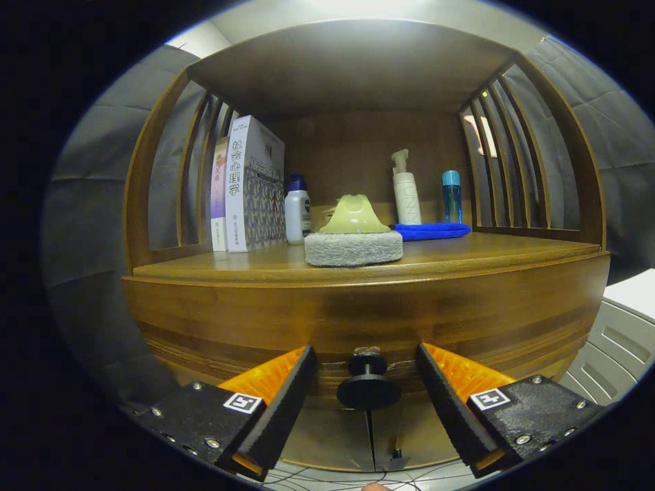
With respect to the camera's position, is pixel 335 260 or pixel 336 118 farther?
pixel 336 118

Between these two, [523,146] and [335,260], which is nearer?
[335,260]

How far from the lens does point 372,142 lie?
47.0cm

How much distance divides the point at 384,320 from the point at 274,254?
0.543 ft

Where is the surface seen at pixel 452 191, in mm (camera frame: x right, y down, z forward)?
(229, -120, 363)

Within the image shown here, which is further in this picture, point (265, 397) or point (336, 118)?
point (336, 118)

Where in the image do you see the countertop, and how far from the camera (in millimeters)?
[499, 254], 143 millimeters

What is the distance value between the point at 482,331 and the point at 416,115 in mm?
564

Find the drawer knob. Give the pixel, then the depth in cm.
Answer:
(367, 389), 10.0 cm

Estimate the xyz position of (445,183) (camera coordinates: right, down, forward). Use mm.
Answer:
(218, -138, 365)

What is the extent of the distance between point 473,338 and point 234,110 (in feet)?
1.97

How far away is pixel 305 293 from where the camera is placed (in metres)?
0.15

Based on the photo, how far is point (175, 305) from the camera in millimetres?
171

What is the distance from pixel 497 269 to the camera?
12.9 cm

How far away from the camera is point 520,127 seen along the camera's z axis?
0.20 m

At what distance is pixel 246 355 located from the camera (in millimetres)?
159

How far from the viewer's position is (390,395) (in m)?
0.10

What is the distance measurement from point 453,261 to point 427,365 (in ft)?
0.28

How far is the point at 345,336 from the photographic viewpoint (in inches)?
5.71
